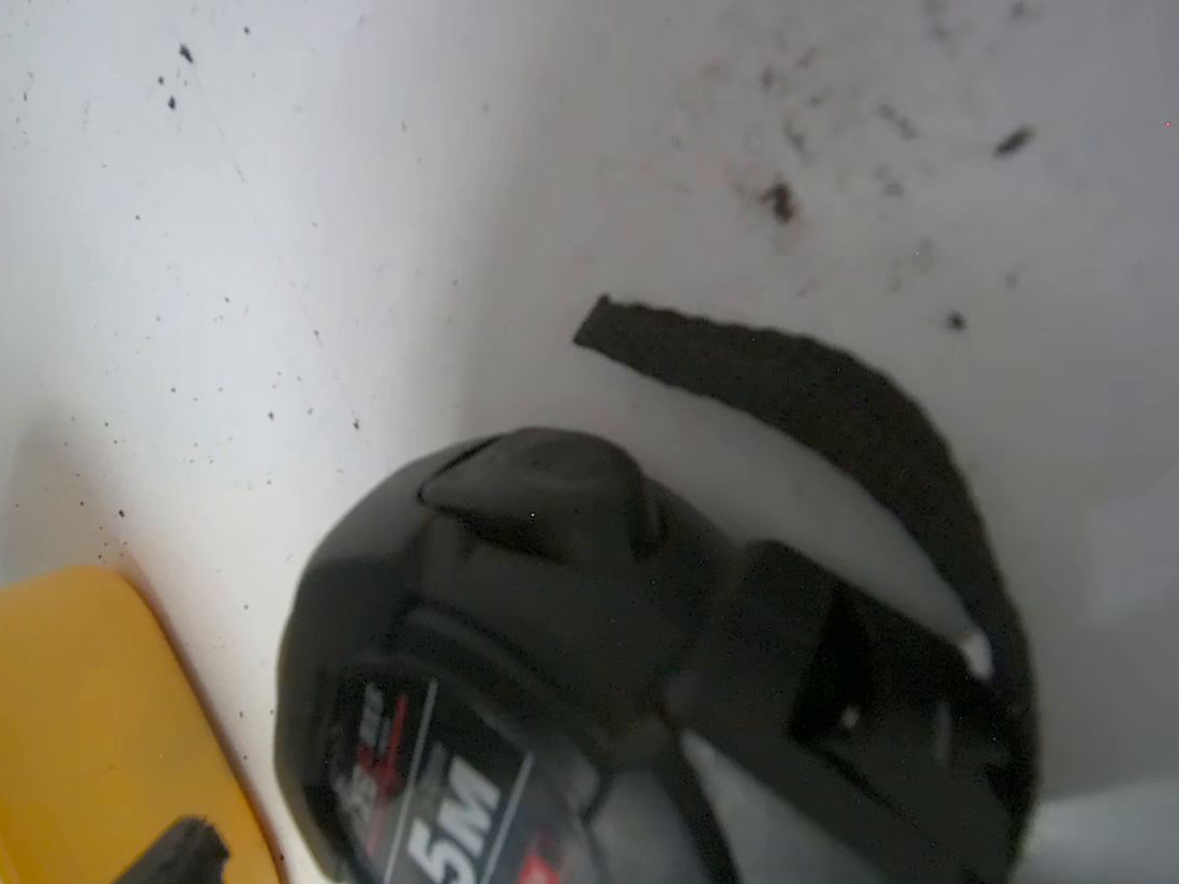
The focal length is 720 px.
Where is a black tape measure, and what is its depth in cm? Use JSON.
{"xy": [630, 754], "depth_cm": 6.3}
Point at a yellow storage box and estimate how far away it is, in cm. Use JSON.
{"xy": [51, 732], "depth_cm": 19.8}
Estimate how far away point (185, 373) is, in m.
0.18
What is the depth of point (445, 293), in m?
0.11
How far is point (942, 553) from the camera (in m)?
0.07
